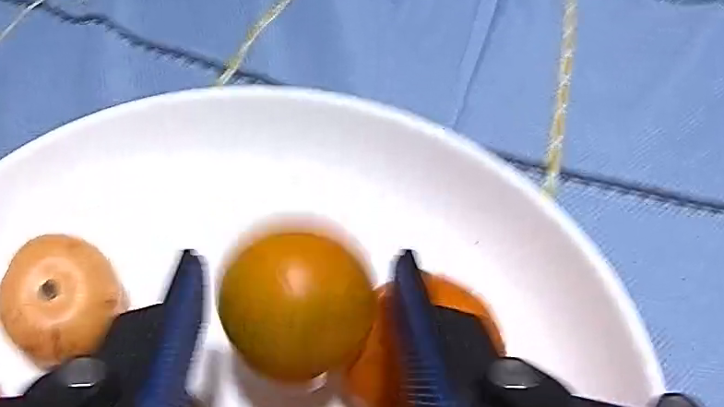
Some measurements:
compared to the plate near [297, 157], is the orange near [297, 306] closer to or farther from the camera?

closer

Is the orange near [297, 306] under 1.5 cm wide? Answer yes or no.

no

vertically in the picture, does the plate near [297, 157] go down or up to reach the orange near [297, 306]?

down

